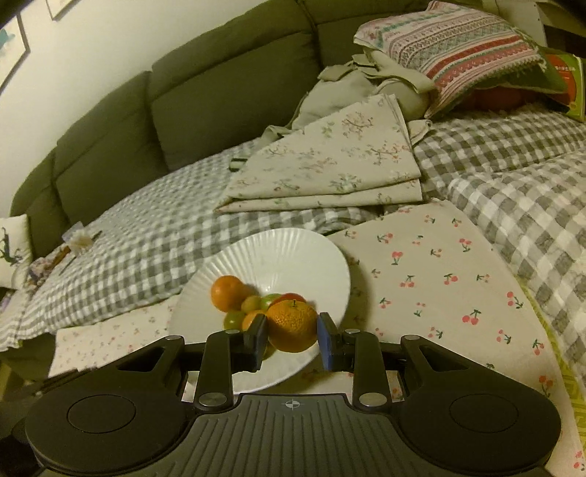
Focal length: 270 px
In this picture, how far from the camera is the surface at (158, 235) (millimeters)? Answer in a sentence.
Looking through the camera, the surface at (158, 235) is about 430 mm away.
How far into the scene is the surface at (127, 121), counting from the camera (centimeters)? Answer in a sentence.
The surface at (127, 121) has a depth from the camera of 74.4 cm.
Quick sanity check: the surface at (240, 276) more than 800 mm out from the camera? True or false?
false
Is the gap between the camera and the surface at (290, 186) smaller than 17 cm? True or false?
false
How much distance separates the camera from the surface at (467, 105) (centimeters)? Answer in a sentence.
From the lens, the surface at (467, 105) is about 38.0 cm away.
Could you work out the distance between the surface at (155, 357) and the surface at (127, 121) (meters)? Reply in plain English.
Straight-line distance, the surface at (155, 357) to the surface at (127, 121): 0.989 m.
